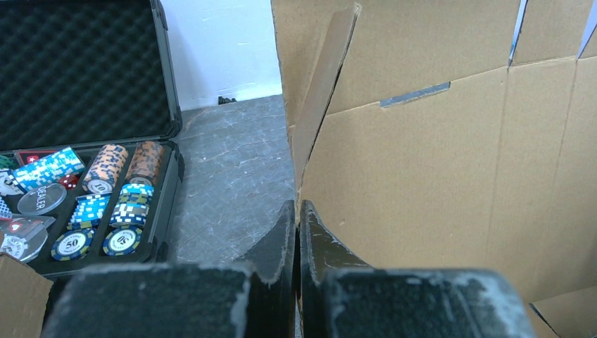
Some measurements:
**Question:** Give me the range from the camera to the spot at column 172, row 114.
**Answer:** About 45.9 cm.

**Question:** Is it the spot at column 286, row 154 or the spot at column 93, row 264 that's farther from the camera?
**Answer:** The spot at column 286, row 154.

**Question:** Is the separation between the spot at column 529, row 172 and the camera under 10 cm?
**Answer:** No.

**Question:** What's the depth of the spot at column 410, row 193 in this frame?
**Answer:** About 20.4 cm.

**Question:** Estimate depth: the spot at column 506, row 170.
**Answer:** About 21.6 cm.

